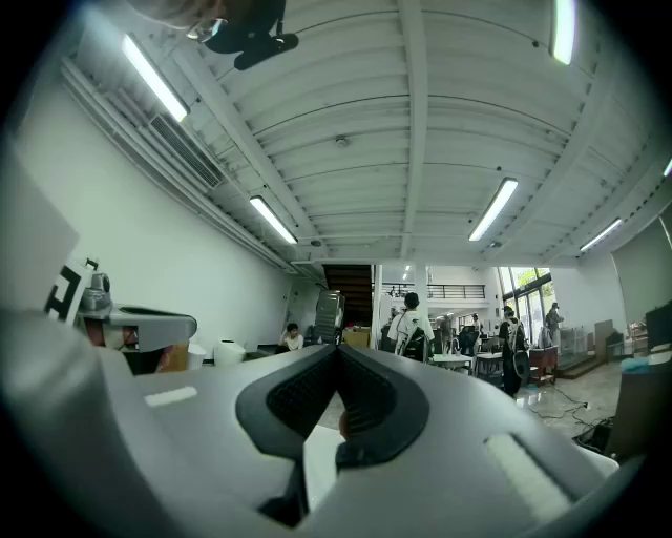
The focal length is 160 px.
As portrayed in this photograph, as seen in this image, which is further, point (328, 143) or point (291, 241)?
point (291, 241)

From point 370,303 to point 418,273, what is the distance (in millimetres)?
1765

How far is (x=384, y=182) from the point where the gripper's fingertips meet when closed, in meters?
2.062

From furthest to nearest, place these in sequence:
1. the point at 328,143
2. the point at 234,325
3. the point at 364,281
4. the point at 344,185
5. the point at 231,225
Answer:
1. the point at 364,281
2. the point at 234,325
3. the point at 231,225
4. the point at 344,185
5. the point at 328,143

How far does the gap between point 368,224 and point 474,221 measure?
1738mm

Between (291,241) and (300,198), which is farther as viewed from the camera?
(291,241)

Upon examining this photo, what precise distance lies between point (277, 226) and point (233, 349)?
2.220 m

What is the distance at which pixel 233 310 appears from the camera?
2817 mm

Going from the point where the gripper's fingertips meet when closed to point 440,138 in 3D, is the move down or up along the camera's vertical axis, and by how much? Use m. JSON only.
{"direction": "up", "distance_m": 1.281}

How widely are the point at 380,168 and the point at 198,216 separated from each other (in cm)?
291.5

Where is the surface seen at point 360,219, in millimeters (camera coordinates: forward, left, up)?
(2485, -344, 774)

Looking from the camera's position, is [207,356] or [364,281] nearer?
[207,356]

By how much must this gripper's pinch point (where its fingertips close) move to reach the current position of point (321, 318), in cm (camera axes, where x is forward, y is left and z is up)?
(324.8, 37.5, -107.8)

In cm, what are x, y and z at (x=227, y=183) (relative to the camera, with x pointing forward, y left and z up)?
(191.0, 166.3, 124.4)

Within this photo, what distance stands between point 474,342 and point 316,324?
11.486 ft

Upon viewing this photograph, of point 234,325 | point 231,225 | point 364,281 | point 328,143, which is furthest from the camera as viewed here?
point 364,281

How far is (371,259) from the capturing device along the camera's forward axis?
330.6 centimetres

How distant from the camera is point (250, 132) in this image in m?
1.223

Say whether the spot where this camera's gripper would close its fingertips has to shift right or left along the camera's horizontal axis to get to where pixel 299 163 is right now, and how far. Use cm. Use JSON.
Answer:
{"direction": "left", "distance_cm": 45.6}

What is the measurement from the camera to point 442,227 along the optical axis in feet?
7.596

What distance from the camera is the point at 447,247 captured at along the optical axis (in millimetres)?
2822

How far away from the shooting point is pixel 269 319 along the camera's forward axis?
384.7 cm

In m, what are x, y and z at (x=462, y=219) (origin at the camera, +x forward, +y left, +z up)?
(2.033, -1.897, 0.740)

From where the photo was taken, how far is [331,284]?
14.231 feet

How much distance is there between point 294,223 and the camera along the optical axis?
2.775m

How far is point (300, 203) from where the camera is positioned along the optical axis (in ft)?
7.528

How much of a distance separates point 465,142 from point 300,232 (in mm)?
2868
